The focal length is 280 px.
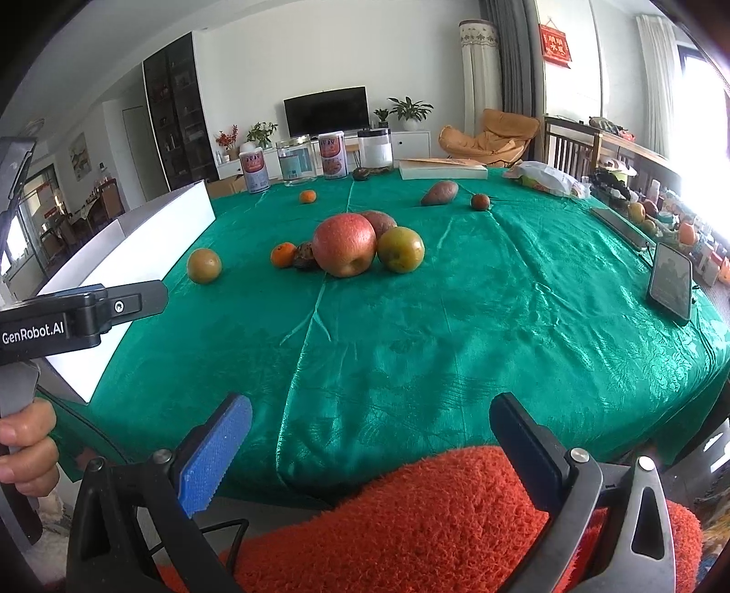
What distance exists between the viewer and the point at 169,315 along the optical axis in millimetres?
290

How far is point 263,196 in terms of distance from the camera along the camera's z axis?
0.613 metres

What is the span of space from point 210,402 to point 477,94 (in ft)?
10.086

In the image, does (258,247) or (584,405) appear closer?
(584,405)

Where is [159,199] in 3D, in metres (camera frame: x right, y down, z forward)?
(-0.486, -0.262, 0.477)

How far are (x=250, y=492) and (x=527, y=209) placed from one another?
557 mm

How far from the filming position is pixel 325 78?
2148 mm

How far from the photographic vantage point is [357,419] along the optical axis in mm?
178

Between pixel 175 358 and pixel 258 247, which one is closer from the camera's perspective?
pixel 175 358

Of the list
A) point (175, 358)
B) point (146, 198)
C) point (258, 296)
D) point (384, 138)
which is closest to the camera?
point (175, 358)

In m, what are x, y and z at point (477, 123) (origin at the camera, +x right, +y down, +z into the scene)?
(1.072, -1.873, 2.164)

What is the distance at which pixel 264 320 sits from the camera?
0.263m

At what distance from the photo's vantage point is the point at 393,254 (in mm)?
276

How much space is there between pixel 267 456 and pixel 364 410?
0.074m

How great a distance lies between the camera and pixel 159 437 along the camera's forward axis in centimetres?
16.7

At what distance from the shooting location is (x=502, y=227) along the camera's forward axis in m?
0.367

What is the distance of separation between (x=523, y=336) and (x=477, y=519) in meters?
0.173
